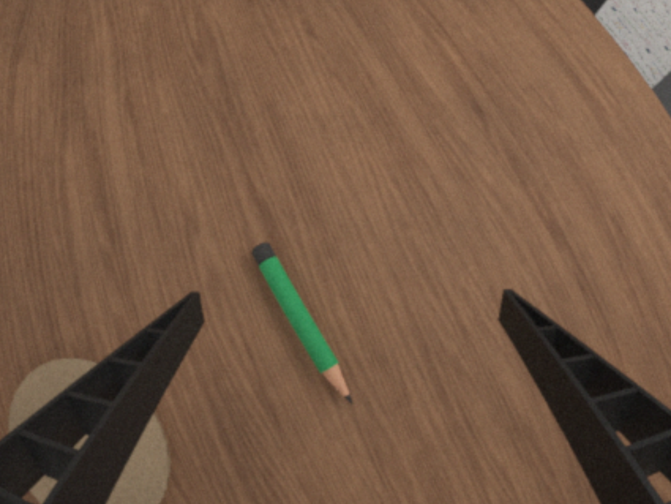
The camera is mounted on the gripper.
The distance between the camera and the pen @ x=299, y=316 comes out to 7.2 inches.
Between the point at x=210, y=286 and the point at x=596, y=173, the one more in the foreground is the point at x=210, y=286.
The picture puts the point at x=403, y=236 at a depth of 8.5 inches.
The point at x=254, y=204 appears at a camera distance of 8.1 inches.
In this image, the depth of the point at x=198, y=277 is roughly 7.5 inches.
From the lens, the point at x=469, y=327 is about 8.1 inches away.
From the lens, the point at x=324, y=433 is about 7.1 inches away.
